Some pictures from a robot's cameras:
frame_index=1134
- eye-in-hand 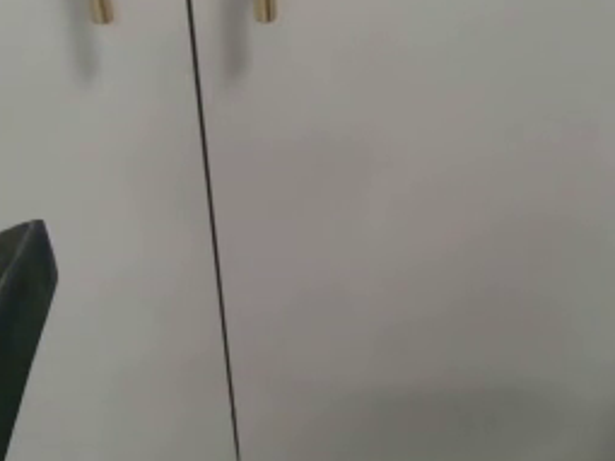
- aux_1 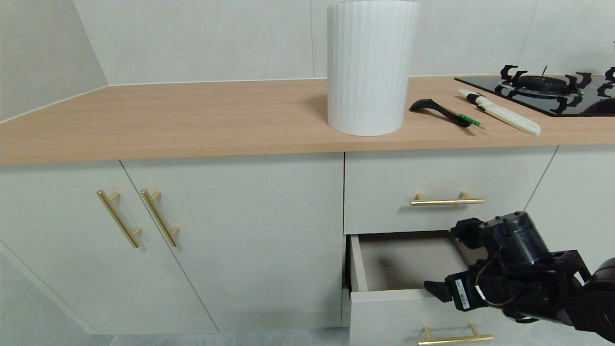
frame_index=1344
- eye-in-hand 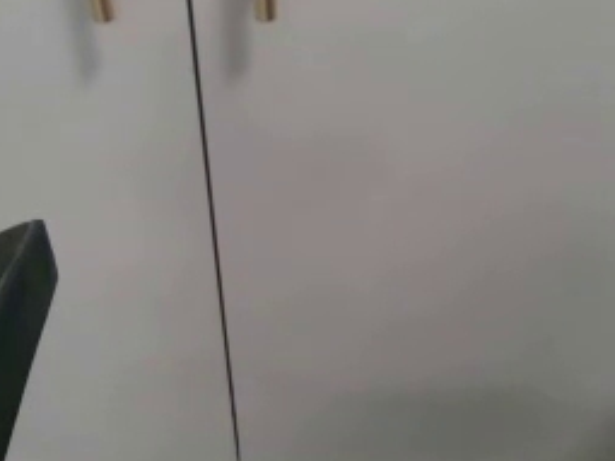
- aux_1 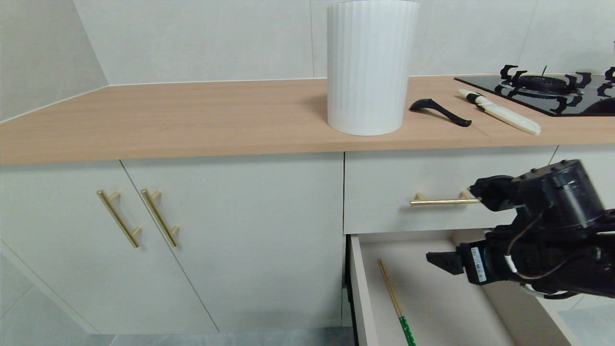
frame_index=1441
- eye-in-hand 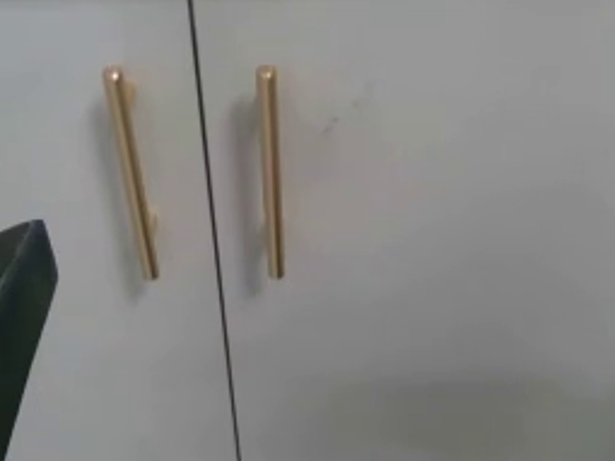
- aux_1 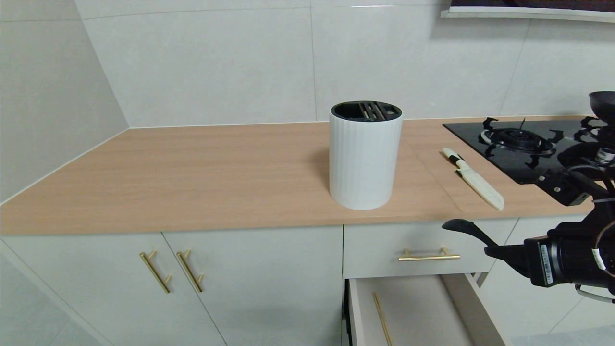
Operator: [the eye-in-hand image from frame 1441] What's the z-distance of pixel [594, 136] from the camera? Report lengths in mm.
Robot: Roughly 464 mm.
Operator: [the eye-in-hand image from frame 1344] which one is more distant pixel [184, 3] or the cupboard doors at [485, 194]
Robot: My answer is the cupboard doors at [485, 194].
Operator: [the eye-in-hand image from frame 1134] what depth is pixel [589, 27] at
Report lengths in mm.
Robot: Its depth is about 423 mm.
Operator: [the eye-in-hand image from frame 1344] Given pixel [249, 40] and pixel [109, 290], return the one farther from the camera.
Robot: pixel [109, 290]
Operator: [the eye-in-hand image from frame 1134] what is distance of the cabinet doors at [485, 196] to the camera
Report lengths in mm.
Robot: It's about 491 mm away.
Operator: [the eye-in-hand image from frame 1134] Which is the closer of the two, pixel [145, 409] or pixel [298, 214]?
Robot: I'd say pixel [298, 214].
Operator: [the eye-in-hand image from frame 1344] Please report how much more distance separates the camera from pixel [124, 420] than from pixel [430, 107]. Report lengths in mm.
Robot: About 171 mm further away.
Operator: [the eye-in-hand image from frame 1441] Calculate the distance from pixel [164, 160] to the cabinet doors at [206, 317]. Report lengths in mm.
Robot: That's roughly 133 mm.
